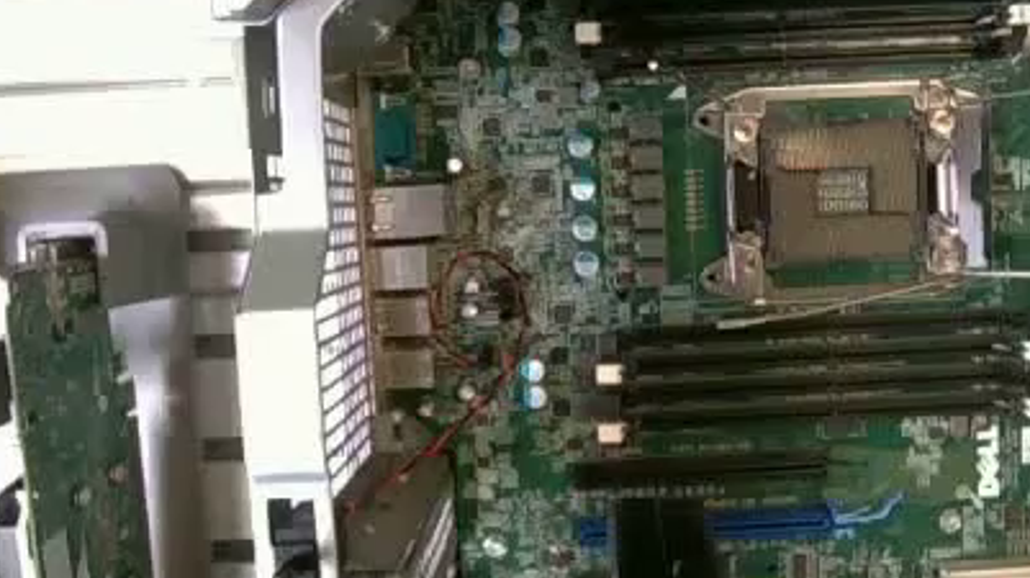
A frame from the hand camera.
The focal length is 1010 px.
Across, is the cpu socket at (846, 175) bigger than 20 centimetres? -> No.
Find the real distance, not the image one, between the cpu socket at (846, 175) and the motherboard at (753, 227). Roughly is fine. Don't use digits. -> Four centimetres.
